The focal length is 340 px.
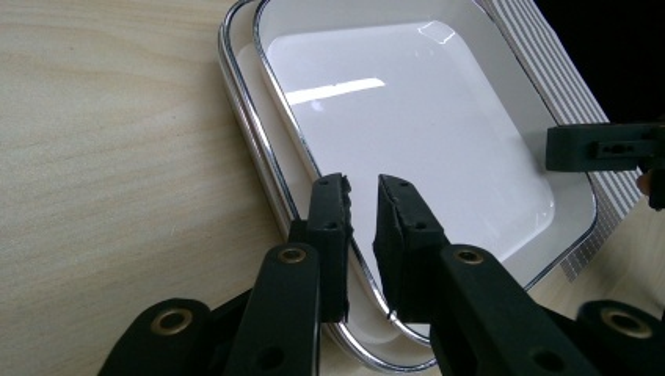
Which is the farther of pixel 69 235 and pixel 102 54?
pixel 102 54

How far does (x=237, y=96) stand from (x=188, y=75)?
38mm

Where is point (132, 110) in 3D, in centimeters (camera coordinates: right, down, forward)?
(-6.9, -2.7, 11.7)

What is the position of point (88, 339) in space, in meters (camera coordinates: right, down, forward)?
(-0.064, 0.039, 0.088)

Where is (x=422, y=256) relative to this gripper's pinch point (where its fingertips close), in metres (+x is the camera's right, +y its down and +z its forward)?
(0.010, 0.007, -0.039)

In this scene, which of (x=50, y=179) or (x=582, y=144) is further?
(x=582, y=144)

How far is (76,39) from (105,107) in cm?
2.7

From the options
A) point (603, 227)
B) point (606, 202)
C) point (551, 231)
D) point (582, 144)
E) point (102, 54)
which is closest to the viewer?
point (102, 54)

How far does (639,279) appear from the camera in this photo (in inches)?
11.37

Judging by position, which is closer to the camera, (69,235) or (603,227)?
(69,235)

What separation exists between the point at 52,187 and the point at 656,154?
0.25 m

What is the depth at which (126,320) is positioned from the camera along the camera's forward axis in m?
0.09

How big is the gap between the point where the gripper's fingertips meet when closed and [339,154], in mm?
35

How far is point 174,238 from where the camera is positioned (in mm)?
108

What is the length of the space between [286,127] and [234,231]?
0.04 metres

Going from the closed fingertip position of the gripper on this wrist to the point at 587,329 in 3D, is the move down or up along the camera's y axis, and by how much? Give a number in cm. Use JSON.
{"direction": "down", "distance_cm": 1.6}

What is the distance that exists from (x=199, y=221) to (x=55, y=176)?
0.04 metres

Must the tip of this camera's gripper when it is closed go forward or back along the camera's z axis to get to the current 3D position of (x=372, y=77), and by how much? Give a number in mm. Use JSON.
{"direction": "forward", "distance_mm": 60}

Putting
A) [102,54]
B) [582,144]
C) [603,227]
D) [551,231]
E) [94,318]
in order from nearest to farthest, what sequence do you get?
[94,318] < [102,54] < [582,144] < [551,231] < [603,227]

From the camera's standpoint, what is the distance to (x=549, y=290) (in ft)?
0.69

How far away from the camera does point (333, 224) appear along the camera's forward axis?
3.13 inches

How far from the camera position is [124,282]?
97 millimetres

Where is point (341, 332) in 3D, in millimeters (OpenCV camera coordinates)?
(2, 39, 91)

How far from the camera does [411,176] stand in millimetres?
166

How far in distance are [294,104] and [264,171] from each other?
0.04m

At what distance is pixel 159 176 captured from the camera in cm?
11.3

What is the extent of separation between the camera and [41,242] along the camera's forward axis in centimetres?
9.0
